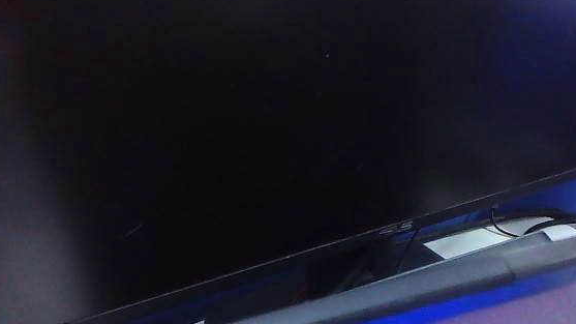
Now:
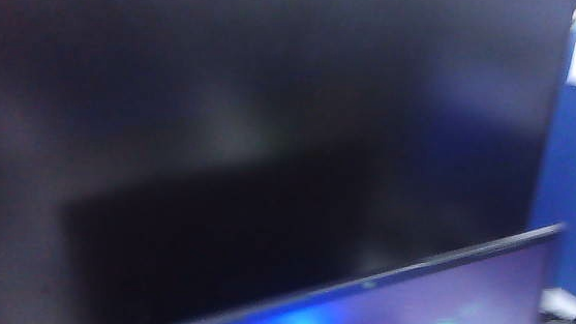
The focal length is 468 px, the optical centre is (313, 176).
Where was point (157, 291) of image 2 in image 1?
[154, 196]
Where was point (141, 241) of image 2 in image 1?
[122, 112]
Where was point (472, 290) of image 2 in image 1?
out of view
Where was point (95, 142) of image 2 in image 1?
out of view
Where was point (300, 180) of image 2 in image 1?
[369, 33]
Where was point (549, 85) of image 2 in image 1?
out of view
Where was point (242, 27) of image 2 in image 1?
out of view
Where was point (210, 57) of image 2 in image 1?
out of view
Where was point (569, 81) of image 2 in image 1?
out of view
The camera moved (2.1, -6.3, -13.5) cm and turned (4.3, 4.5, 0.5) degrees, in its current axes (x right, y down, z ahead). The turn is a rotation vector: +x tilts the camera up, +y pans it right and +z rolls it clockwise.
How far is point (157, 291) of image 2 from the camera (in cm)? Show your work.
Same point in image 1: (154, 196)
Lens distortion: small
Corrected for the turn = (154, 196) rotated by (-4.3, -4.5, -0.5) degrees = (111, 234)
Disparity in y = 234 - 291 = -57 px
Pixels from centre = 234 - 176 = 58 px
Depth = (focal length × move down - pixels from centre × move ahead) / disparity = (468 × (-6.3) - 58 × (-13.5)) / (-57) = (-2948.4 - (-783)) / (-57) = -2165.4 / (-57) = 38.0 cm
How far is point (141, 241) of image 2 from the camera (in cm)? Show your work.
Same point in image 1: (122, 112)
Lens distortion: small
Corrected for the turn = (122, 112) rotated by (-4.3, -4.5, -0.5) degrees = (79, 148)
Disparity in y = 148 - 241 = -93 px
Pixels from centre = 148 - 176 = -28 px
Depth = (focal length × move down - pixels from centre × move ahead) / disparity = (468 × (-6.3) - (-28) × (-13.5)) / (-93) = (-2948.4 - 378) / (-93) = -3326.4 / (-93) = 35.8 cm
